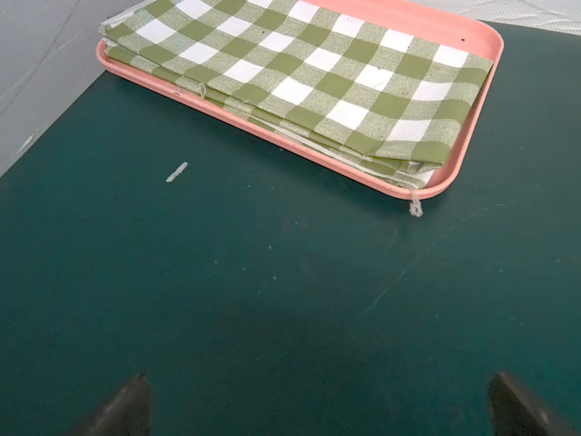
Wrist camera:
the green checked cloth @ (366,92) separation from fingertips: 197mm
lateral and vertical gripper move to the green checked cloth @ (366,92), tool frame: right by 34mm / up by 47mm
